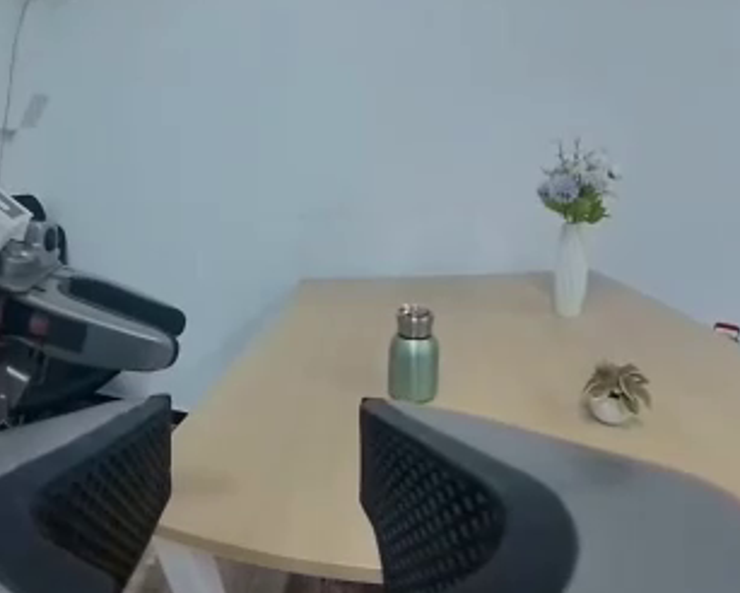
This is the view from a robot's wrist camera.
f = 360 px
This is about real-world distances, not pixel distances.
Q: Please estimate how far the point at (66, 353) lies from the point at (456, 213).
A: Roughly 127.1 centimetres.
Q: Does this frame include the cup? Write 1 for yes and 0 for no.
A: 1
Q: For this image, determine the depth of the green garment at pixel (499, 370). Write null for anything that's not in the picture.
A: null
